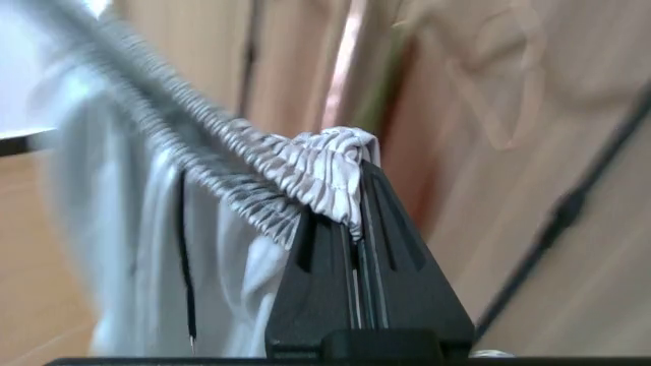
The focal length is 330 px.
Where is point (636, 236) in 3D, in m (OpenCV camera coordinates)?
(0.586, 0.096, 0.617)

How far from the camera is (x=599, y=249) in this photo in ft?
2.14

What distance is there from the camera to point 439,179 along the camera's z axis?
783 millimetres

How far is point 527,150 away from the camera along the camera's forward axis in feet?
2.16

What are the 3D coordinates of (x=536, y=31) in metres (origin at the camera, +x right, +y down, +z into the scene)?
(0.380, -0.276, 0.587)

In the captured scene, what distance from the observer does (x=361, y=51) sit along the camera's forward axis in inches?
30.30

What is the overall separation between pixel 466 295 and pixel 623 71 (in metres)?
0.58

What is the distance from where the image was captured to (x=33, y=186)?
139.1 centimetres

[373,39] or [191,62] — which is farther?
[191,62]

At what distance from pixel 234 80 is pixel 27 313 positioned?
0.91 metres

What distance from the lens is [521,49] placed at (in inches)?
23.95

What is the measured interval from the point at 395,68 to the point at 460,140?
0.22m

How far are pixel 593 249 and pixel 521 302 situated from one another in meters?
0.21

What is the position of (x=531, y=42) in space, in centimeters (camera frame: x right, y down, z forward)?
(37.7, -26.0, 59.6)

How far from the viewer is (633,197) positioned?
596mm

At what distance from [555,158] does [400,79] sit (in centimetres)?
35.0

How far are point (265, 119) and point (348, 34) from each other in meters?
0.36

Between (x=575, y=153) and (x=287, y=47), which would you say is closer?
(x=575, y=153)

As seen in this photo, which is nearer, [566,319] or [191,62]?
[566,319]

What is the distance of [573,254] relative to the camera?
682 millimetres

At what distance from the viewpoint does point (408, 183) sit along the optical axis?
83.7 cm
